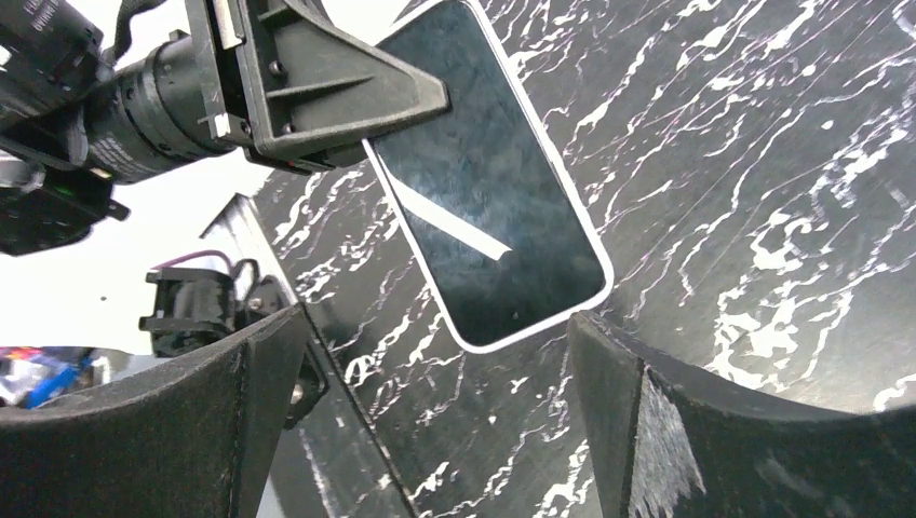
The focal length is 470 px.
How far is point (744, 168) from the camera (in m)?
0.332
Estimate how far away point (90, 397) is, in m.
0.079
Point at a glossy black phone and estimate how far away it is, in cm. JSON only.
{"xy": [497, 227], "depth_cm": 20.1}
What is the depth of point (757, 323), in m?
0.294
